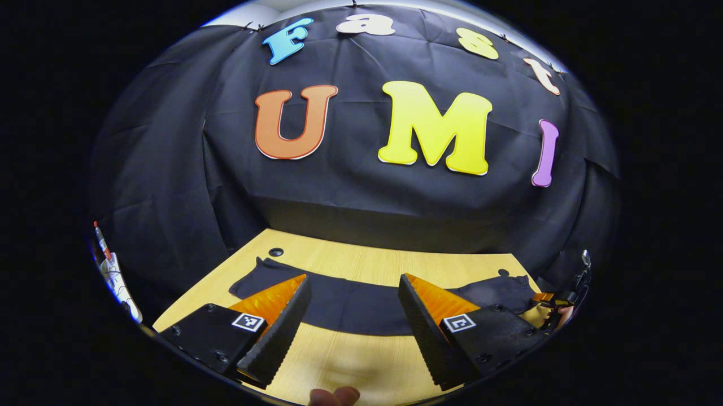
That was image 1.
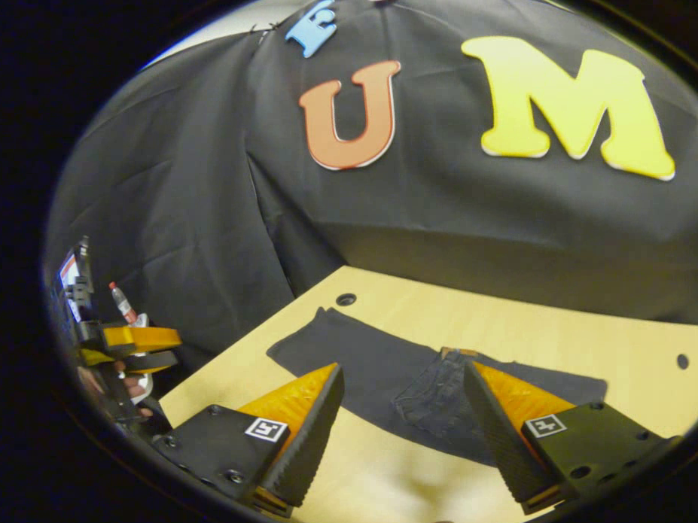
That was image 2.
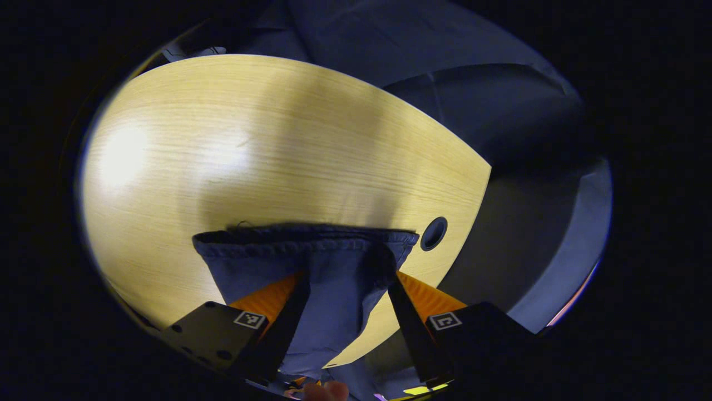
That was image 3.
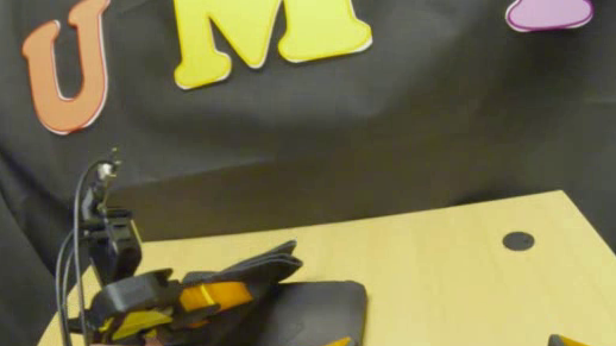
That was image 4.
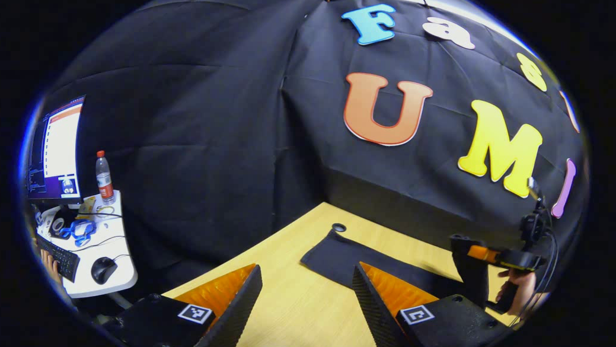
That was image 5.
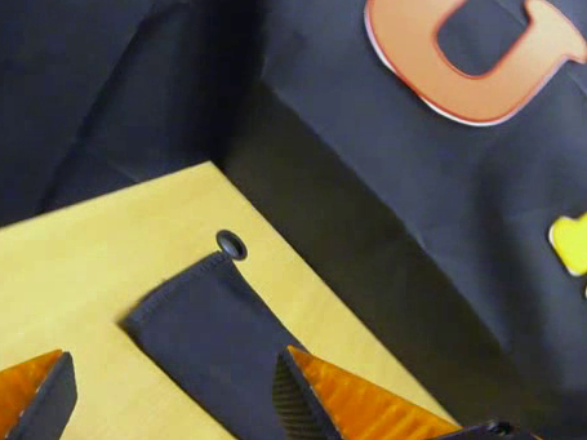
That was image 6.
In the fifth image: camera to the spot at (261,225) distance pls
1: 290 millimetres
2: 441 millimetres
2

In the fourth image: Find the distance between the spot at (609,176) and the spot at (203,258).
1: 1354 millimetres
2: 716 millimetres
2

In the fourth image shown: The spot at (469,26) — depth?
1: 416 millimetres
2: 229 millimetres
1

